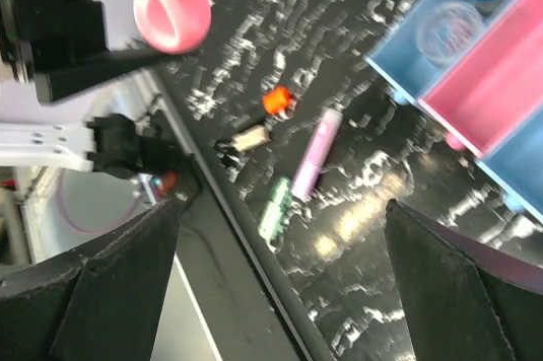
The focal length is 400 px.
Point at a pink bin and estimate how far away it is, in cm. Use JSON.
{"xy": [542, 41], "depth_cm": 36.9}
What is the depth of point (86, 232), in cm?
74.2
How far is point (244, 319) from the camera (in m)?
0.544
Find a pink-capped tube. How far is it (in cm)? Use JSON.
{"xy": [324, 135], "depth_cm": 49.1}
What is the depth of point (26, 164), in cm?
53.0
